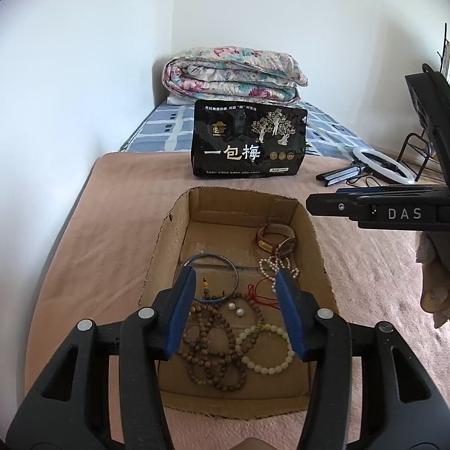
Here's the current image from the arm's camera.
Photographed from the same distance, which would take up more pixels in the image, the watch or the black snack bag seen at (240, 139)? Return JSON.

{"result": "the black snack bag"}

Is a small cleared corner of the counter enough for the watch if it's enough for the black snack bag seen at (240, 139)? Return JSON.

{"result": "yes"}

